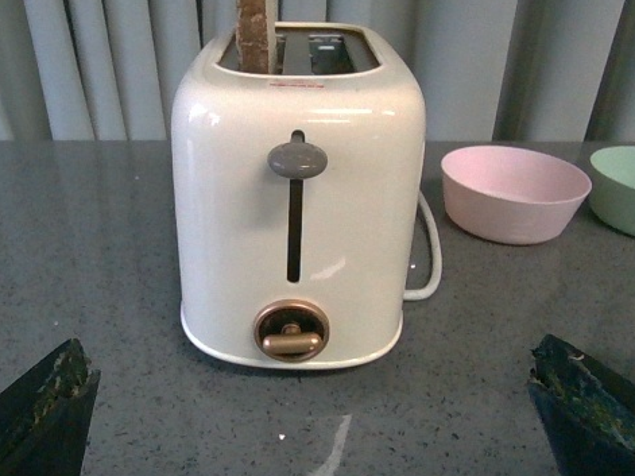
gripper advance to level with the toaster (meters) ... 0.11
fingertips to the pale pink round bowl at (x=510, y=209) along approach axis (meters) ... 0.28
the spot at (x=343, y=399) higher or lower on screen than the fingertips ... lower
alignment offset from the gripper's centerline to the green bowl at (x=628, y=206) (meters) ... right 0.29 and down 0.13
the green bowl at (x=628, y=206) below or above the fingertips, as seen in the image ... above
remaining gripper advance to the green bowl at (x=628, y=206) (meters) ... 0.30
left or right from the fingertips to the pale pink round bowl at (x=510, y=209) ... right
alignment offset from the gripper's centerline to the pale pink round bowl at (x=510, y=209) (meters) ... right 0.19 and down 0.12
